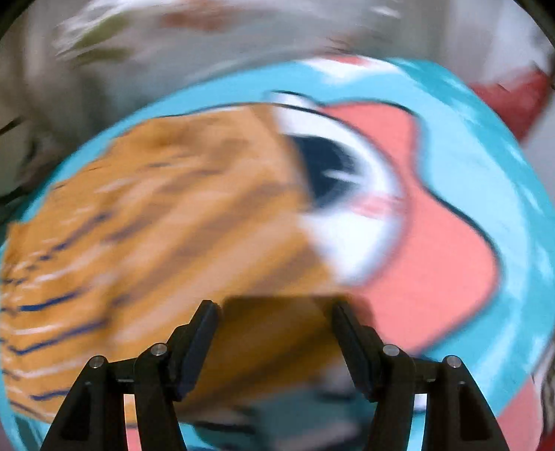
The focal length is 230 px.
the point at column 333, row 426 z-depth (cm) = 9.7
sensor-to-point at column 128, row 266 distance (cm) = 12.5
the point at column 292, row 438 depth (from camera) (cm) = 9.4
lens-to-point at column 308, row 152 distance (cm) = 18.8
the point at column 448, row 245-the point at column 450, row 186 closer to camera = point at column 448, row 245
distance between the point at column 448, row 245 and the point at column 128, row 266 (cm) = 23.3
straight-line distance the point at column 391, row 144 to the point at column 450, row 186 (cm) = 6.9
